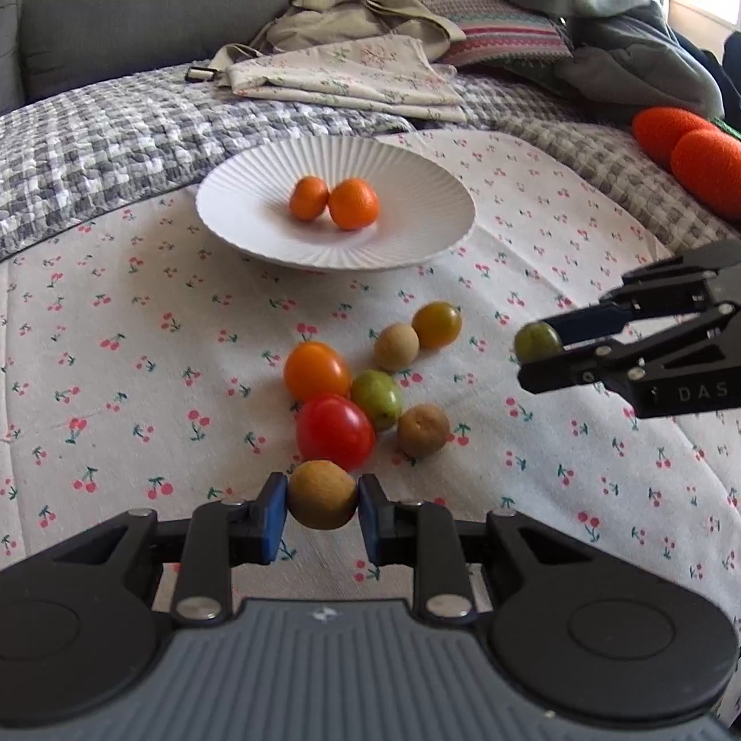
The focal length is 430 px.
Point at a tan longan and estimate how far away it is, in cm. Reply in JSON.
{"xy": [322, 495], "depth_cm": 13.7}
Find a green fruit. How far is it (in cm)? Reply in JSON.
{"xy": [376, 397], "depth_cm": 20.8}
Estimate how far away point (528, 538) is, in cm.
8.3
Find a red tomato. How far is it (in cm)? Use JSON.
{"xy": [334, 431], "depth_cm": 18.8}
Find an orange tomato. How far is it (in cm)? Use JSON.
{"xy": [316, 371], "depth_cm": 21.6}
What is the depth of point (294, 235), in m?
0.308
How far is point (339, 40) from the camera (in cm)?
53.6
